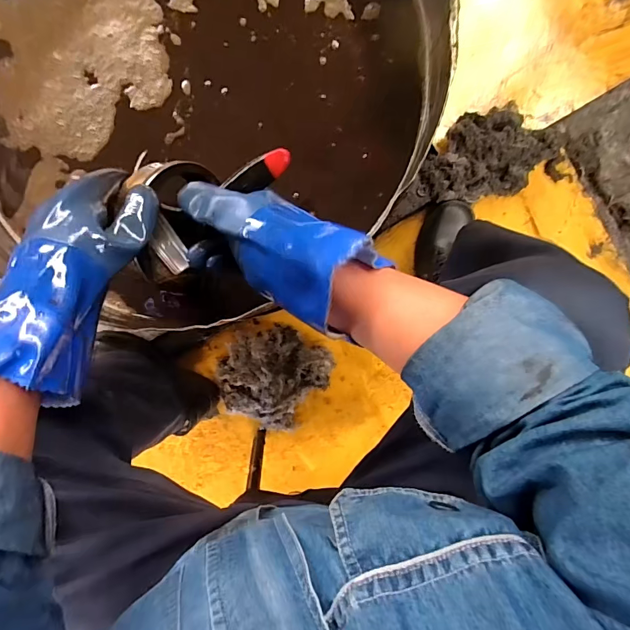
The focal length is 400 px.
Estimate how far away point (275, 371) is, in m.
0.70
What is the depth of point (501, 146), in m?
0.67
